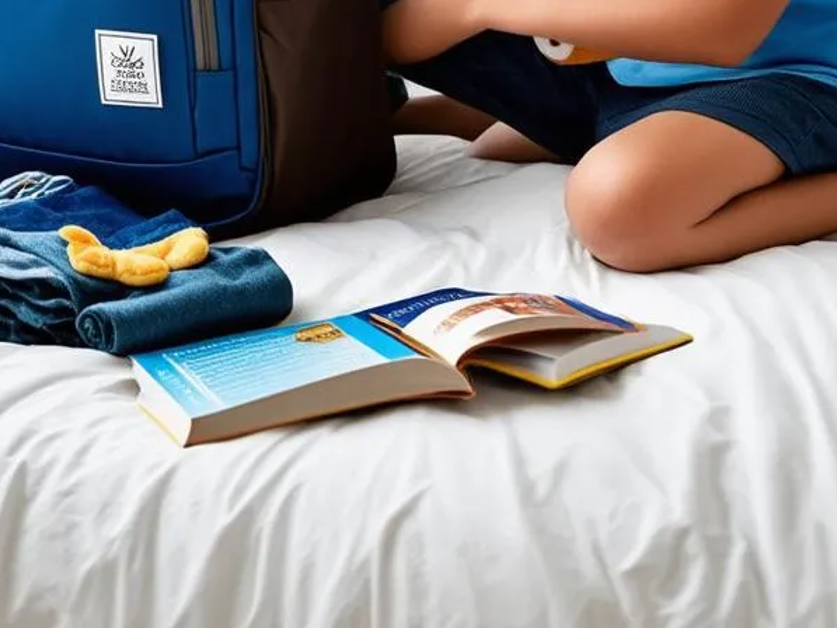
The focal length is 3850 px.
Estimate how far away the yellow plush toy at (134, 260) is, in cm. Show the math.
Opposite edges: (66, 254), (208, 257)
Actual span ≈ 9.9 cm
Span in the image = sqrt((208 - 66)^2 + (257 - 254)^2) = 142 px
Distance = focal length * actual span / span in the image = 3850 * 9.9 / 142 = 268.4 cm
